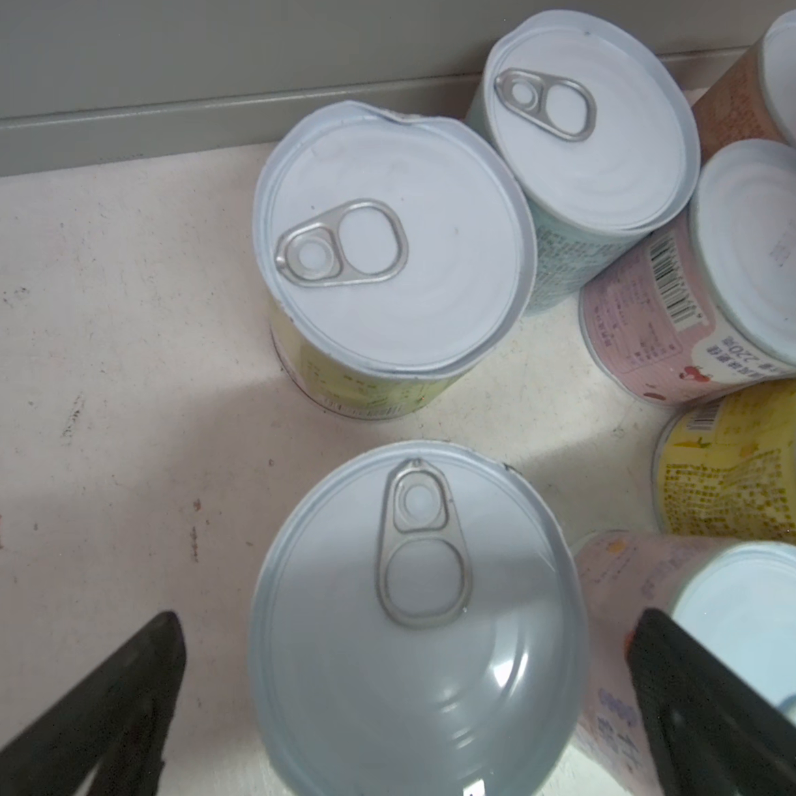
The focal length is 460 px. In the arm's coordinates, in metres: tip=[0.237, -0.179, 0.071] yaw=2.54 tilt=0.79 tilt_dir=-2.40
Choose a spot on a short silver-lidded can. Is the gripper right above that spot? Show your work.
Short silver-lidded can: pixel (418, 644)
Spot straight below the gripper: (399, 640)
Offset right in the picture: about 0.003 m
Offset up in the picture: about -0.001 m
Picture right, in the arm's axes = (cos(yaw), sin(yaw)) = (cos(2.54), sin(2.54)) = (-0.824, 0.566)
Picture up, in the arm's axes = (-sin(yaw), cos(yaw)) = (-0.566, -0.824)
Move = offset right * picture right + offset up * picture up = 0.003 * (-0.824, 0.566) + (-0.001) * (-0.566, -0.824) = (-0.002, 0.003) m
Target = tip + move = (0.237, -0.179) + (-0.002, 0.003) = (0.235, -0.176) m
Length of the move = sqrt((-0.002)^2 + 0.003^2) = 0.004 m
Lined up (within 0.02 m)? 0.004 < 0.02, so yes
